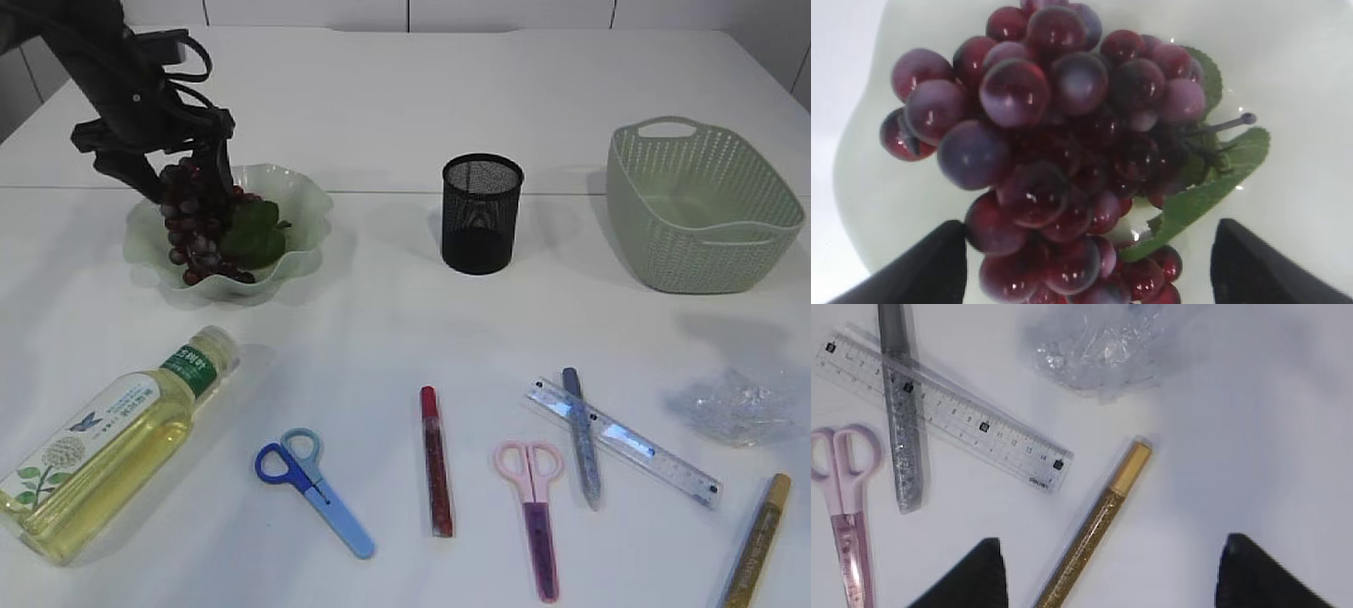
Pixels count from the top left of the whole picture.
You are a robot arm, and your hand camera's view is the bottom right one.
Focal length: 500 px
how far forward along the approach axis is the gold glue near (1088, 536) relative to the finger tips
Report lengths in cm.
Around 14.9 centimeters
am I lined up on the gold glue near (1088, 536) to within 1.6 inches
No
